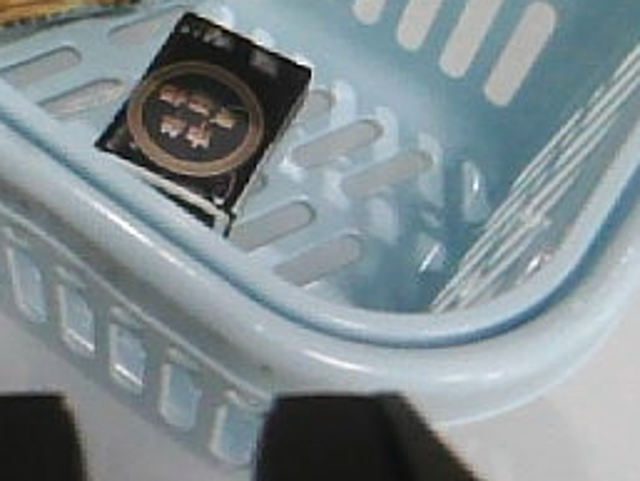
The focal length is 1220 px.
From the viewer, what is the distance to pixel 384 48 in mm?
471

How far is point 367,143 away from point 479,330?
0.780ft

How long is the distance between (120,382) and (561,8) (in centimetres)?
18.7

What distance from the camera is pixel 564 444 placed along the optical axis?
0.436 meters

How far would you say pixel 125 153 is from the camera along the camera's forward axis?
414 millimetres

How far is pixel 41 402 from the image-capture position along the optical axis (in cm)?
10.8

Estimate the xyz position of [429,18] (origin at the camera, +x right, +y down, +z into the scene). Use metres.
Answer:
(0.039, -0.080, 0.447)

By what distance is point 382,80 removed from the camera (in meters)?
0.477

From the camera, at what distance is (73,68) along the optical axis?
45.9cm

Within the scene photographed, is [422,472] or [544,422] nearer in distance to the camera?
[422,472]

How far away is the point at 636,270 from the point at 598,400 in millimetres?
205

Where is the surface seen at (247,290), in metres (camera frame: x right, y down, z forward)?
(-0.014, 0.009, 0.234)

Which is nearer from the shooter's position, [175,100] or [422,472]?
[422,472]

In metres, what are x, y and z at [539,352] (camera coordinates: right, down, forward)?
(0.040, 0.020, 0.237)

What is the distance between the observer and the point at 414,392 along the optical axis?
232mm

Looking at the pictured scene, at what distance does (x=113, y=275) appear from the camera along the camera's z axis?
0.798 ft

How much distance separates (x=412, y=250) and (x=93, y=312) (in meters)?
0.150

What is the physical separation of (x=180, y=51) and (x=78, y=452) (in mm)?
349

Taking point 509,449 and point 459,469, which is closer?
point 459,469

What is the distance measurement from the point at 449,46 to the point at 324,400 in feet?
1.150

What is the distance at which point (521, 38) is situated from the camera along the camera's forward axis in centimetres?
43.1
